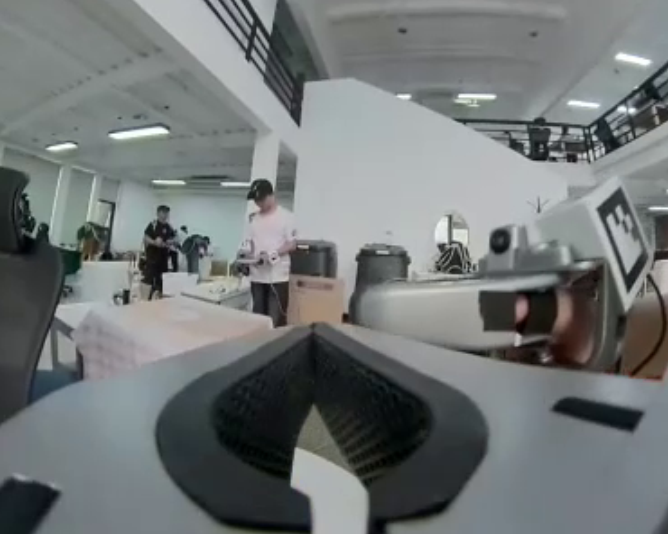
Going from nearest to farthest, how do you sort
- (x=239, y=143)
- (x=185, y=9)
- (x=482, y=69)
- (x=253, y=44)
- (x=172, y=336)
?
(x=172, y=336)
(x=185, y=9)
(x=253, y=44)
(x=239, y=143)
(x=482, y=69)

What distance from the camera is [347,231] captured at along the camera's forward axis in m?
3.56

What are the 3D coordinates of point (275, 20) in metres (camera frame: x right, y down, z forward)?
(-0.941, -4.081, 3.274)

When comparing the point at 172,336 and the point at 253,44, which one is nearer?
the point at 172,336

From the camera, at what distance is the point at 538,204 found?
3.37 m

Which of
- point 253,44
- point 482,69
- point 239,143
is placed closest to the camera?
point 253,44

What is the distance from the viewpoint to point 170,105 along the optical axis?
2.52m

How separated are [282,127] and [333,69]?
3098mm

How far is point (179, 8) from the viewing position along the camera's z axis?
1104 mm

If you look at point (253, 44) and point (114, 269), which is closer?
point (253, 44)

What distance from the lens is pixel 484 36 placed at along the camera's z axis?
3939 mm

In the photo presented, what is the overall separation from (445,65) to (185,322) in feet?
23.19

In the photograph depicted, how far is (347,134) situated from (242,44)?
74.98 inches

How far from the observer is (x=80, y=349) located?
88.7cm

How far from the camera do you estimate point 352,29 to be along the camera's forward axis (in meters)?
4.17

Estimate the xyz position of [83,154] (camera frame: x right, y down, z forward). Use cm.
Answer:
(-496.1, -195.0, 377.7)

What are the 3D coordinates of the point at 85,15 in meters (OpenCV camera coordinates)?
(-1.851, -1.735, 0.946)

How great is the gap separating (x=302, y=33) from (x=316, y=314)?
458.8 centimetres

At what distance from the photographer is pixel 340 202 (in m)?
3.58

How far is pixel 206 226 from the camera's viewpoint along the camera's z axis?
5424 millimetres

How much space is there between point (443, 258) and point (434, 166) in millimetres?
1285

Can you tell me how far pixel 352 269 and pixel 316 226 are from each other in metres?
0.75

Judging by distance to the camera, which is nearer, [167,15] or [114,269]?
[167,15]
